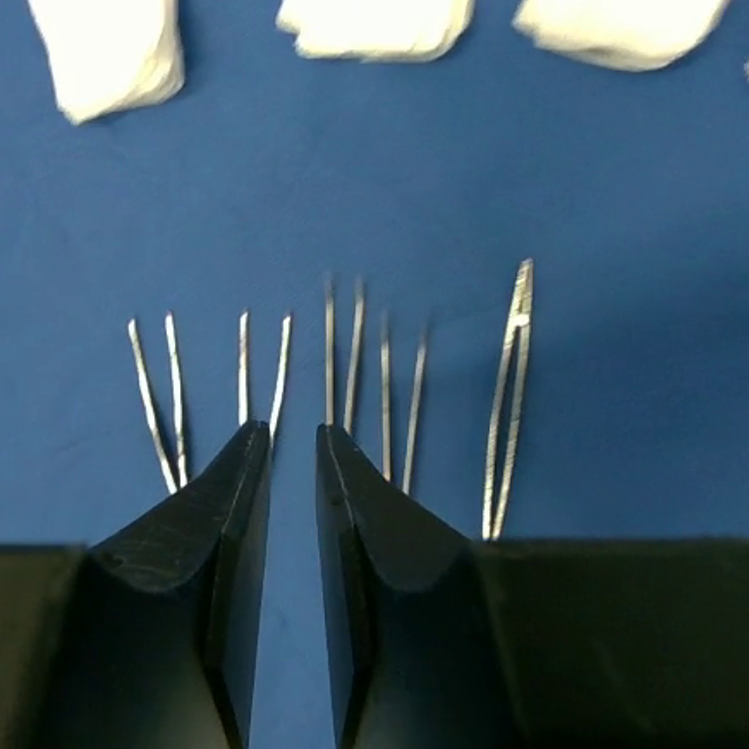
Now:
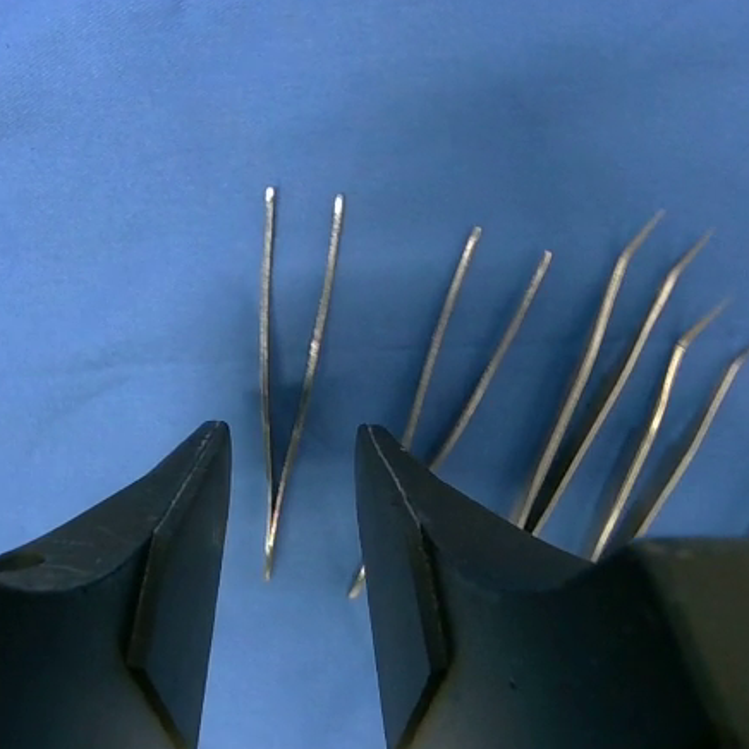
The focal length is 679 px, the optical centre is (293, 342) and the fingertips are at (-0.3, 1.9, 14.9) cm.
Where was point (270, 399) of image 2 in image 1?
[164, 444]
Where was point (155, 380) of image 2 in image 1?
[101, 447]
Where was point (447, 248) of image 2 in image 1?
[234, 325]
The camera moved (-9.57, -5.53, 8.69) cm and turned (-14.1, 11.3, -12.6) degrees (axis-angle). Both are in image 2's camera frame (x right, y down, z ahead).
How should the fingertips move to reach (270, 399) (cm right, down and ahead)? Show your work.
Same point in image 1: (164, 444)
Lens distortion: small
With the camera's turn undone = (164, 444) rotated by (14.1, -11.3, 12.6) degrees = (17, 230)
Parallax in x = 17 - 270 = -253 px
Pixels from centre = 17 - 293 = -276 px
Depth = (focal length * move right - pixels from centre * move ahead) / parallax = (679 * (-9.57) - (-276) * 8.69) / (-253) = (-6498.03 - (-2398.44)) / (-253) = -4099.59 / (-253) = 16.2 cm
Right of the camera = (x - centre x) * depth / focal length = (270 - 293) * 16.2 / 679 = -0.5 cm
Down from the camera = (y - centre y) * depth / focal length = (399 - 342) * 16.2 / 679 = 1.4 cm
Offset = (right, down, depth) - fingertips = (-0.5, 1.4, 16.2) - (-0.3, 1.9, 14.9) = (-0.2, -0.5, 1.3) cm
Between the fingers? maybe
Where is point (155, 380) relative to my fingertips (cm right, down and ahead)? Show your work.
Same point in image 1: (101, 447)
Lens distortion: small
With the camera's turn undone = (101, 447) rotated by (14.1, -11.3, 12.6) degrees = (-55, 218)
Parallax in x = -55 - 155 = -210 px
Pixels from centre = -55 - 293 = -348 px
Depth = (focal length * move right - pixels from centre * move ahead) / parallax = (679 * (-9.57) - (-348) * 8.69) / (-210) = (-6498.03 - (-3024.12)) / (-210) = -3473.91 / (-210) = 16.5 cm
Right of the camera = (x - centre x) * depth / focal length = (155 - 293) * 16.5 / 679 = -3.4 cm
Down from the camera = (y - centre y) * depth / focal length = (380 - 342) * 16.5 / 679 = 0.9 cm
Offset = (right, down, depth) - fingertips = (-3.4, 0.9, 16.5) - (-0.3, 1.9, 14.9) = (-3.1, -1.0, 1.6) cm
Between the fingers? no
